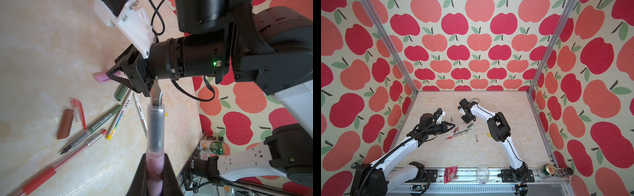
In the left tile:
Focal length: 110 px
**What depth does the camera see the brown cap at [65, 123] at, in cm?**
16.7

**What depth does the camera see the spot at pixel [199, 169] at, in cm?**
45.8

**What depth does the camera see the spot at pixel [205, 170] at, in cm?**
44.6

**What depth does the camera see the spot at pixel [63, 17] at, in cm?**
19.5

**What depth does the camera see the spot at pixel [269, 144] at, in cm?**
26.9

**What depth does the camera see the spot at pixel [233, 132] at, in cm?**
65.7

